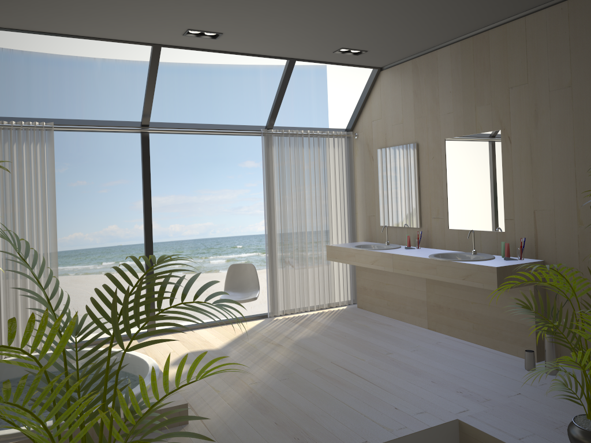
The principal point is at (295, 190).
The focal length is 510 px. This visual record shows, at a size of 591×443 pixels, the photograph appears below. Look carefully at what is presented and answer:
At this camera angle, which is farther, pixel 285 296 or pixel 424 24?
pixel 285 296

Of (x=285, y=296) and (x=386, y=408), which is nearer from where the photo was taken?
(x=386, y=408)

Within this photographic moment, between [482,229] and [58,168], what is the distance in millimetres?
12643

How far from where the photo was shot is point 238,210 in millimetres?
15880

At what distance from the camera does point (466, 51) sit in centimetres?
464

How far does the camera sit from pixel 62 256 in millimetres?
14099

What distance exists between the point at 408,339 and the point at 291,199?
1979 millimetres

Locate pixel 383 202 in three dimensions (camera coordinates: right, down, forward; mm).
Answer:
(988, 134, 5738)

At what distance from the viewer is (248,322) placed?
219 inches

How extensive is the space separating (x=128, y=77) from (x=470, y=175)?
1264 cm

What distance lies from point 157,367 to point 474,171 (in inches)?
123

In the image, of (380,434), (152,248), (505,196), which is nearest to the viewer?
(380,434)

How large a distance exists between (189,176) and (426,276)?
1199 cm

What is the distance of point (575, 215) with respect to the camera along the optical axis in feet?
12.3

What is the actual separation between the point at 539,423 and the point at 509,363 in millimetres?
1049

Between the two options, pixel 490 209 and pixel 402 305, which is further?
pixel 402 305

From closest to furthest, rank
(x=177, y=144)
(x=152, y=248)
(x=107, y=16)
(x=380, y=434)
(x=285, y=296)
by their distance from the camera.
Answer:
(x=380, y=434) → (x=107, y=16) → (x=152, y=248) → (x=285, y=296) → (x=177, y=144)

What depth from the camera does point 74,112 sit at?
1435cm

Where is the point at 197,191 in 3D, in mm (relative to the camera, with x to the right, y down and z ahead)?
(-3001, 11, 15581)

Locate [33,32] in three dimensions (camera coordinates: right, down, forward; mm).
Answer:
(-2110, -1274, 4110)

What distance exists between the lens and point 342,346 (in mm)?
4538

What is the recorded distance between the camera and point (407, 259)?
4622mm

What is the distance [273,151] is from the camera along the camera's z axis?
573 centimetres
